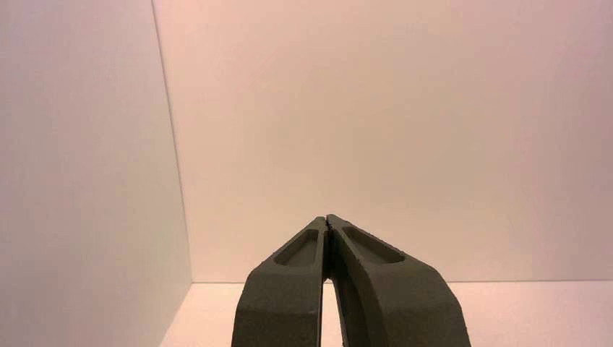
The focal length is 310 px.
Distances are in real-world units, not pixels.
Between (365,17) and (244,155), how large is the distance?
291 millimetres

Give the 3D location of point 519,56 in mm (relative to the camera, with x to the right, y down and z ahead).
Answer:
(334, -186, 484)

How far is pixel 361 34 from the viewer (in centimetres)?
47.7

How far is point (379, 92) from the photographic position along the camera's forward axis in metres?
0.502

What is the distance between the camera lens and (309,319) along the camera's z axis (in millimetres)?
69

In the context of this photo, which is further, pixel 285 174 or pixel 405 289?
pixel 285 174

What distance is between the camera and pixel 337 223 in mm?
124

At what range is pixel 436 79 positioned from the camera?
0.495 m

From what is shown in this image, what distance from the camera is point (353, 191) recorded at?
0.557 meters

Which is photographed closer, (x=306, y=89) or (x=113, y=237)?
(x=113, y=237)

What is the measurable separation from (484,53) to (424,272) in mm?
518

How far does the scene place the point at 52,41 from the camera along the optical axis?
0.313m

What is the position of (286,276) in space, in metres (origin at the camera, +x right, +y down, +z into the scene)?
(-0.005, 0.027, 0.082)

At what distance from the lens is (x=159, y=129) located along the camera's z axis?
49.4 centimetres

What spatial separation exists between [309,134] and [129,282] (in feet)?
1.126

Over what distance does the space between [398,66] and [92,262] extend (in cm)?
49.9

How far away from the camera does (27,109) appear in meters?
0.290

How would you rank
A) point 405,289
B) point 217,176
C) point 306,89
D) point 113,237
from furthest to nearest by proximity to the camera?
point 217,176, point 306,89, point 113,237, point 405,289

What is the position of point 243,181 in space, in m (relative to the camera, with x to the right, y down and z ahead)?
(-0.109, 0.012, 0.554)

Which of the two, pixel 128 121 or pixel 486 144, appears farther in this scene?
pixel 486 144

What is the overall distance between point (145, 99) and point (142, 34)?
0.304ft

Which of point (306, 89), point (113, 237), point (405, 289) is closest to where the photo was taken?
point (405, 289)

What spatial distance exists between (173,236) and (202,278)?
131mm
